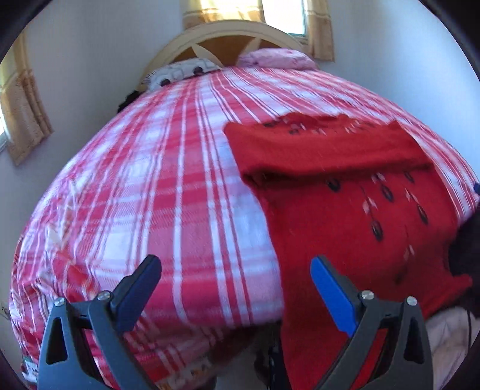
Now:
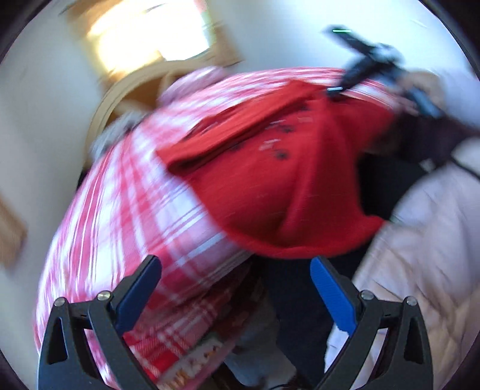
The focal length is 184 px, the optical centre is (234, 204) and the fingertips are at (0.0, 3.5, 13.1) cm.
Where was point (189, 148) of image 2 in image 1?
[279, 156]
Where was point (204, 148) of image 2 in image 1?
[298, 169]
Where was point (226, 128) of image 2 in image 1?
[324, 150]
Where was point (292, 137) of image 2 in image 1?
[391, 210]
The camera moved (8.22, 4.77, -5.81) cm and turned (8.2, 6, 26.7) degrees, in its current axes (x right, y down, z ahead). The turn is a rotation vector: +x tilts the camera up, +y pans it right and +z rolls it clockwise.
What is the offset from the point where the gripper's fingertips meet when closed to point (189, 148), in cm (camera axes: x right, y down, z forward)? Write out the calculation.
Match in image 1: (279, 156)
Lens distortion: small
With the camera's turn undone = (279, 156) rotated by (-8.2, -6, -26.7) degrees = (239, 173)
Shift in x = 239 - 189 = 50 px
Pixels from centre = 239 - 234 = 5 px
Depth = (focal length * move right - pixels from centre * move ahead) / shift = (184 * 8.22 - 5 * (-5.81)) / 50 = (1512.48 - (-29.05)) / 50 = 1541.53 / 50 = 30.8 cm
Right of the camera ~ -7.9 cm
Down from the camera ~ -9.8 cm
Offset = (right, down, depth) - fingertips = (-7.9, -9.8, 30.8) - (0.0, 3.5, 13.1) = (-7.9, -13.3, 17.7) cm
Between the fingers? no
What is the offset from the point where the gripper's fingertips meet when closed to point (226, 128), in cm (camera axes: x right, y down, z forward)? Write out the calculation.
Match in image 1: (324, 150)
Lens distortion: too large to triangulate
Depth ~ 32.7 cm
Right of the camera ~ -1.4 cm
Down from the camera ~ -14.4 cm
Offset = (right, down, depth) - fingertips = (-1.4, -14.4, 32.7) - (0.0, 3.5, 13.1) = (-1.4, -17.9, 19.6) cm
Between the fingers? no
